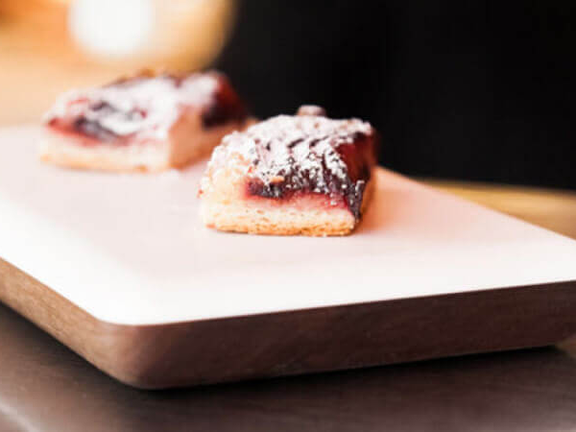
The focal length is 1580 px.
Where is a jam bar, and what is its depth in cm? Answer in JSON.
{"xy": [141, 122], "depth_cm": 67.9}
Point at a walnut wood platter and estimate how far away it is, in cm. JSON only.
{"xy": [224, 282], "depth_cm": 51.0}
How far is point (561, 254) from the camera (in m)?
0.544
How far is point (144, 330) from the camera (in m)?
0.497
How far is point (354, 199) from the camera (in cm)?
57.0
